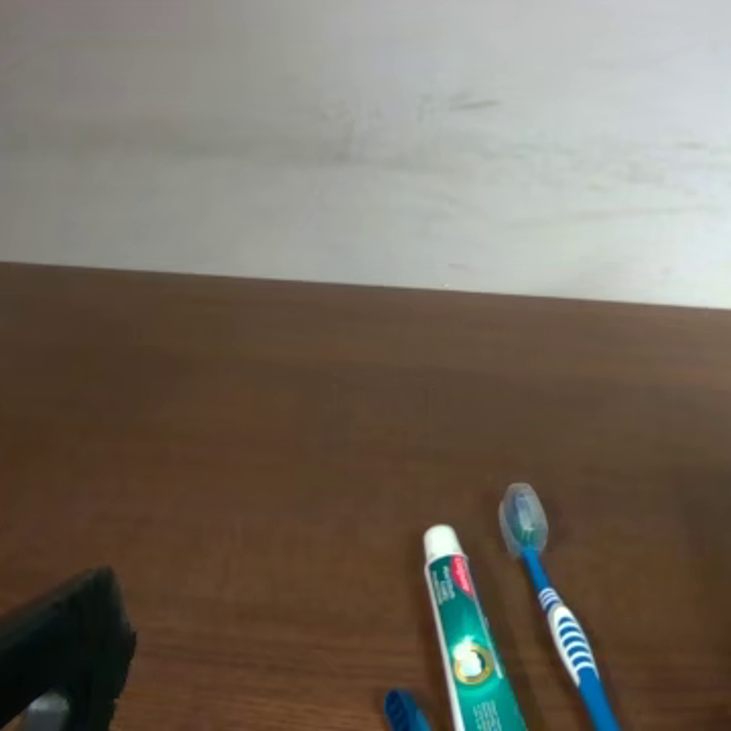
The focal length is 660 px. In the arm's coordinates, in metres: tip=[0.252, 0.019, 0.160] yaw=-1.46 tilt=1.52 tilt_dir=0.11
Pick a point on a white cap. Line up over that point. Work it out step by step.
White cap: at (441, 545)
Where the gripper would land: below the picture
Gap right in the picture ≈ 0.001 m
Gap up in the picture ≈ 0.164 m
Picture right, in the arm's axes = (cos(yaw), sin(yaw)) = (cos(-1.46), sin(-1.46)) = (0.111, -0.994)
Picture up, in the arm's axes = (-sin(yaw), cos(yaw)) = (0.994, 0.111)
Move = gap right × picture right + gap up × picture up = 0.001 × (0.111, -0.994) + 0.164 × (0.994, 0.111) = (0.163, 0.017) m
New position = tip + move = (0.252, 0.019) + (0.163, 0.017) = (0.415, 0.036) m
Length of the move = √(0.163² + 0.017²) = 0.164 m
Already lined up (within 0.02 m)? 0.164 ≥ 0.02, so no
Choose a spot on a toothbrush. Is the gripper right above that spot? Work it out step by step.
Toothbrush: at (522, 520)
Where the gripper would land: below the picture
Gap right in the picture ≈ 0.042 m
Gap up in the picture ≈ 0.184 m
Picture right, in the arm's axes = (cos(yaw), sin(yaw)) = (cos(-1.46), sin(-1.46)) = (0.111, -0.994)
Picture up, in the arm's axes = (-sin(yaw), cos(yaw)) = (0.994, 0.111)
Move = gap right × picture right + gap up × picture up = 0.042 × (0.111, -0.994) + 0.184 × (0.994, 0.111) = (0.188, -0.021) m
New position = tip + move = (0.252, 0.019) + (0.188, -0.021) = (0.440, -0.002) m
Length of the move = √(0.188² + (-0.021)²) = 0.189 m
Lined up (within 0.02 m)? 0.189 ≥ 0.02, so no
